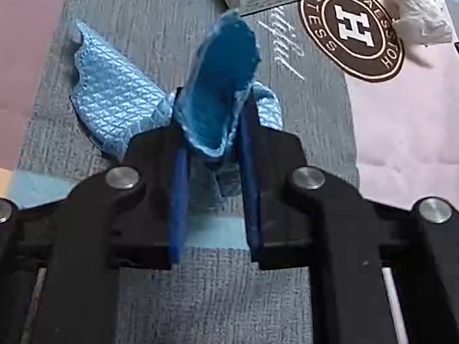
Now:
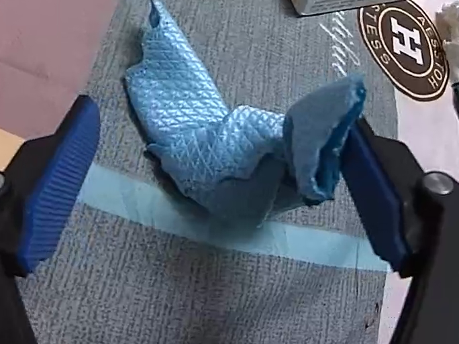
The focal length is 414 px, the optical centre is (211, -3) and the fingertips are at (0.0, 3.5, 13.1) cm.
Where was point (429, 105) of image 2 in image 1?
[385, 85]
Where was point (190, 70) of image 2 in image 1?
[125, 80]
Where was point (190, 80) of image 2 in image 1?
[127, 90]
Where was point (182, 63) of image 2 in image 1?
[115, 74]
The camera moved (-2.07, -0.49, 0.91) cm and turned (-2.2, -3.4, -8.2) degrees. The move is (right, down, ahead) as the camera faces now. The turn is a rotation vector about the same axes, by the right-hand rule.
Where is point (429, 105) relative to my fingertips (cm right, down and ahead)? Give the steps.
Match in image 1: (385, 85)
Lens distortion: too large to triangulate
Depth ≈ 21.7 cm
Right of the camera ≈ 13.1 cm
Down from the camera ≈ 6.5 cm
From the fingertips = (right, down, depth) - fingertips = (13.1, 6.5, 21.7) - (0.0, 3.5, 13.1) = (13.1, 3.0, 8.6) cm
Between the fingers? no
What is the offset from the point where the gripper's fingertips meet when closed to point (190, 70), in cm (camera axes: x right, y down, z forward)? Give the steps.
Match in image 1: (125, 80)
Lens distortion: small
Without the rotation = (125, 80) rotated by (2.2, 3.4, 8.2) degrees = (141, 52)
Shift in x = 141 - 190 = -49 px
Pixels from centre = 141 - 211 = -70 px
Depth = (focal length × move right - pixels from centre × move ahead) / shift = (414 × (-2.07) - (-70) × 0.91) / (-49) = (-856.98 - (-63.7)) / (-49) = -793.28 / (-49) = 16.2 cm
Right of the camera = (x - centre x) × depth / focal length = (190 - 211) × 16.2 / 414 = -0.8 cm
Down from the camera = (y - centre y) × depth / focal length = (70 - (-3)) × 16.2 / 414 = 2.9 cm
From the fingertips = (right, down, depth) - fingertips = (-0.8, 2.9, 16.2) - (0.0, 3.5, 13.1) = (-0.8, -0.6, 3.1) cm
Between the fingers? no
